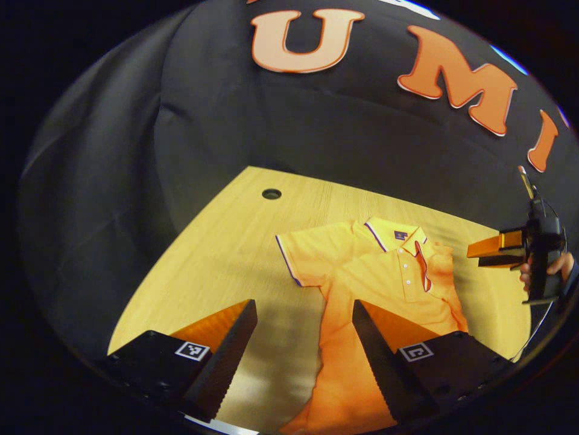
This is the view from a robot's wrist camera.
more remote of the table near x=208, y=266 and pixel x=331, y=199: Pixel x=331, y=199
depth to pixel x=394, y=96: 350mm
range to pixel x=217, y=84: 423mm
